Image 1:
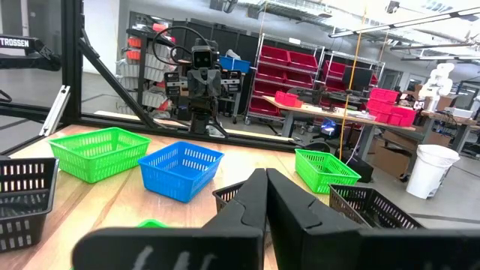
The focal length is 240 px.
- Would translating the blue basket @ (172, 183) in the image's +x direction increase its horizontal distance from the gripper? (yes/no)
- no
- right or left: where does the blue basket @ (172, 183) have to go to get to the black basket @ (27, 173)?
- left
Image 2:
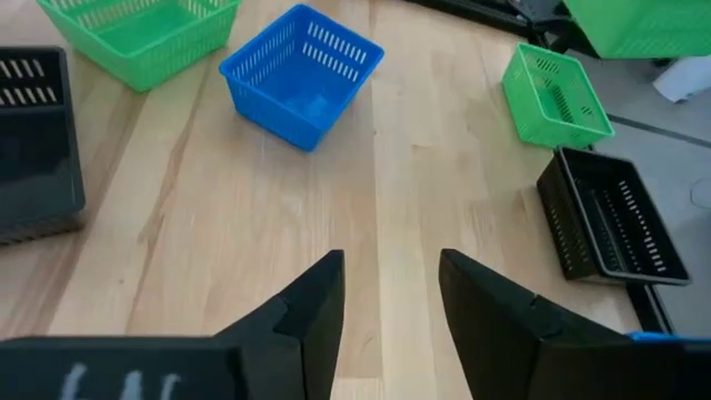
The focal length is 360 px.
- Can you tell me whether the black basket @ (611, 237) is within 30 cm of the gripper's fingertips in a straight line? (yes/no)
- no
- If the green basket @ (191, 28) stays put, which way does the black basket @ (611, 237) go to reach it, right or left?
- left
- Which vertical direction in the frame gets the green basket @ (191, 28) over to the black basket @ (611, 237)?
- down
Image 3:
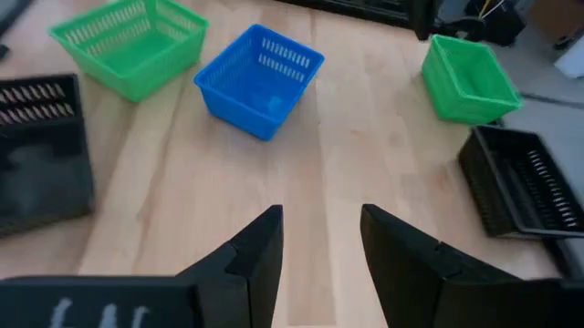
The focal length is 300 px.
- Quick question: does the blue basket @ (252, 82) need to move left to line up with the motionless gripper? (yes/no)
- no
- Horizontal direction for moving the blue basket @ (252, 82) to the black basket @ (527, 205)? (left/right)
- right
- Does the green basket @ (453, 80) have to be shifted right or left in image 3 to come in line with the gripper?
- left
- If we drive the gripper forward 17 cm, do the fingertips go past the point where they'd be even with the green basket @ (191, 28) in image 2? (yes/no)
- no
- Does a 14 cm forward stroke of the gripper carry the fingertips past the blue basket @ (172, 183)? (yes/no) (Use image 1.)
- no
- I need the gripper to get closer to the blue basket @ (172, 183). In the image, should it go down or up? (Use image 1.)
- down
